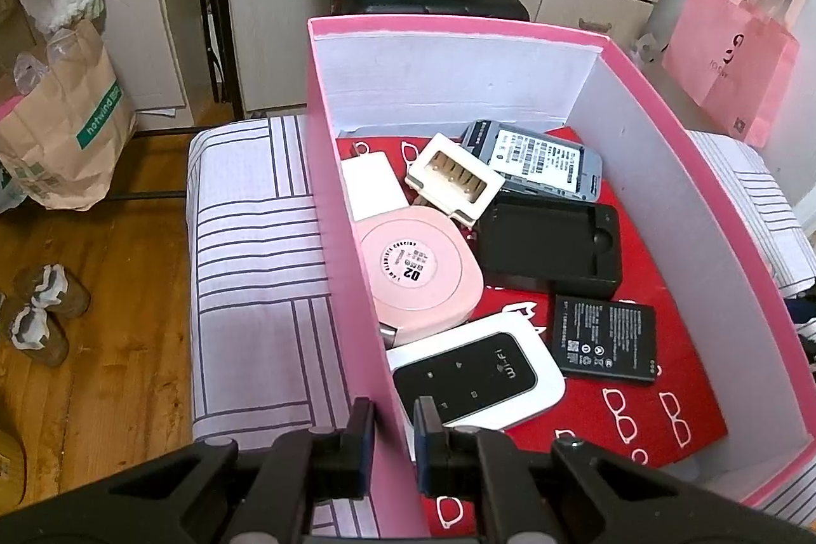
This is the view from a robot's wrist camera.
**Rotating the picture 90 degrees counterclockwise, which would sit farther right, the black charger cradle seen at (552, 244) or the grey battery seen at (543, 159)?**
The black charger cradle.

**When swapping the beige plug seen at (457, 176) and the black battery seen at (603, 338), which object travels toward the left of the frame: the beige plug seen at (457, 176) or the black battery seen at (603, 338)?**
The black battery.

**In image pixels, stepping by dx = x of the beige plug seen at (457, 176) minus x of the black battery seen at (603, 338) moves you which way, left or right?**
Left.

